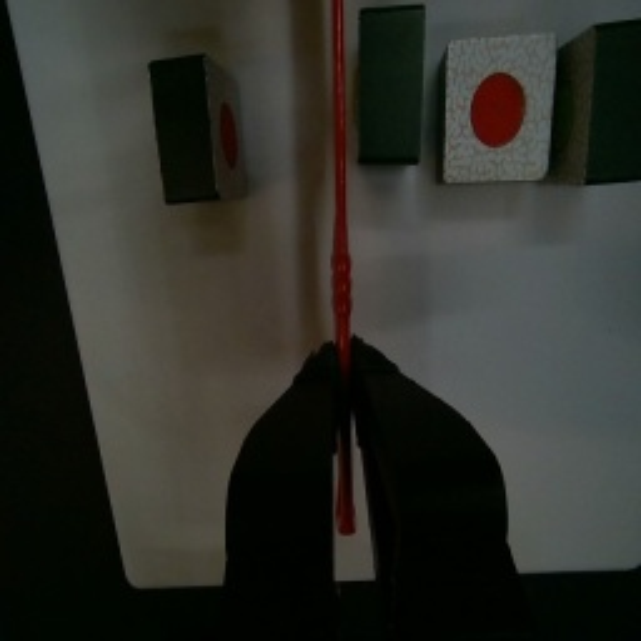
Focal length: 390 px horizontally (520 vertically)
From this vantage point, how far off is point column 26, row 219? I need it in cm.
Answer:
It's roughly 19.1 centimetres from the lens.
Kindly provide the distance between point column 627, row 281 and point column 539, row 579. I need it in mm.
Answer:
approx 120 millimetres
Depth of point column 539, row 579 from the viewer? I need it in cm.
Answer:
Depth: 20.1 centimetres.
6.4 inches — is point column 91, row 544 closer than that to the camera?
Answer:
no
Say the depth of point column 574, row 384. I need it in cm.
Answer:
Point column 574, row 384 sits about 18.1 centimetres away.
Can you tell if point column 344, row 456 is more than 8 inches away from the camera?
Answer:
no
